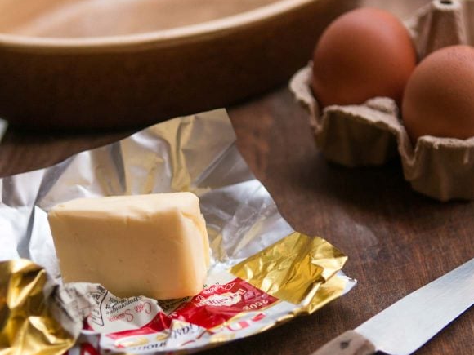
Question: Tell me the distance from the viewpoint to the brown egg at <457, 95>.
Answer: 493 mm.

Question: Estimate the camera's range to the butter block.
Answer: 457 mm.

